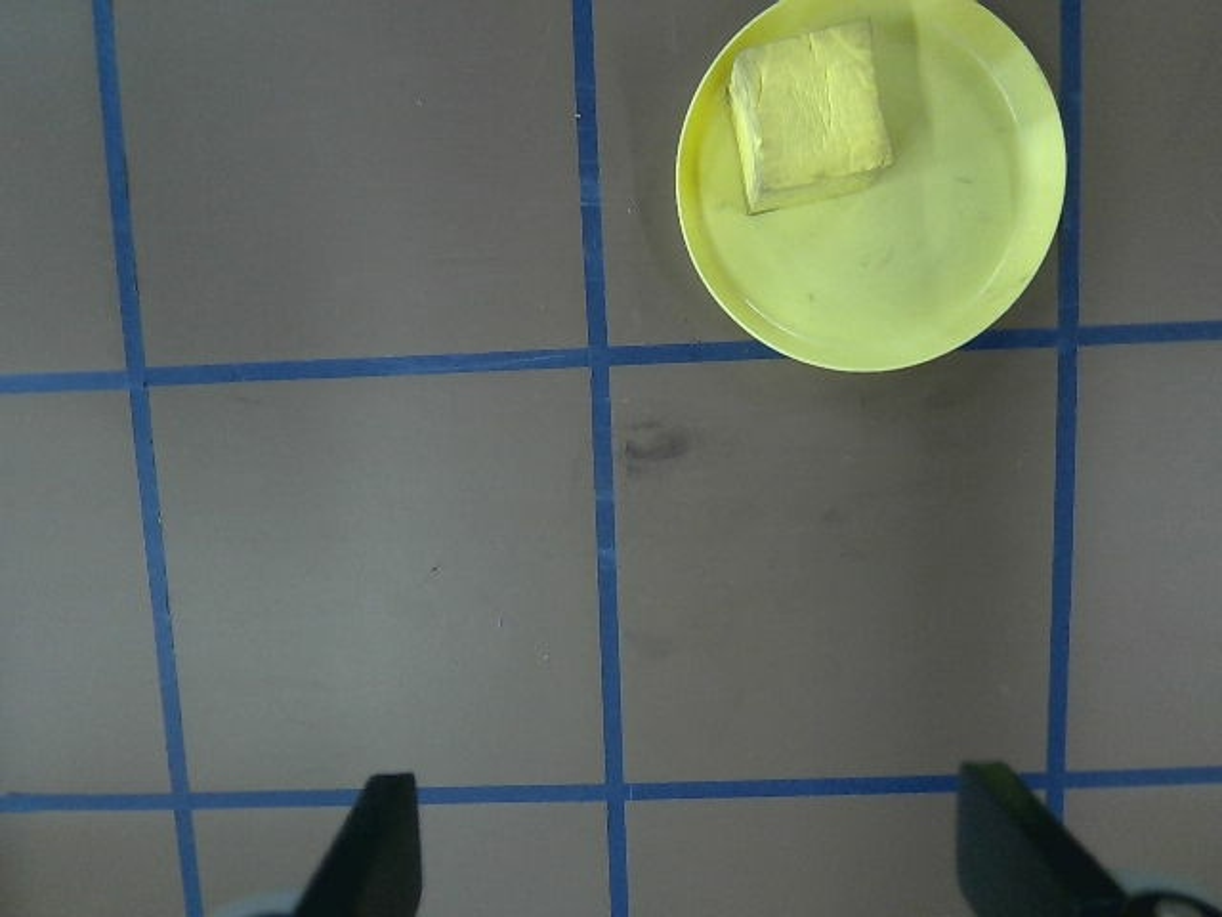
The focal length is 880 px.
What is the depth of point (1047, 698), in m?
0.468
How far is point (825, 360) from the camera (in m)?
0.434
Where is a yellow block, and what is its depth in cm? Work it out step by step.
Location: (816, 113)
Endpoints: (733, 131), (881, 103)
Size in pixels = sqrt((881 - 733)**2 + (131 - 103)**2) = 151 px
True size ~ 6.8 cm
Distance = focal length * true size / size in pixels = 880 * 6.8 / 151 = 39.6 cm
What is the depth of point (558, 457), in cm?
46.1
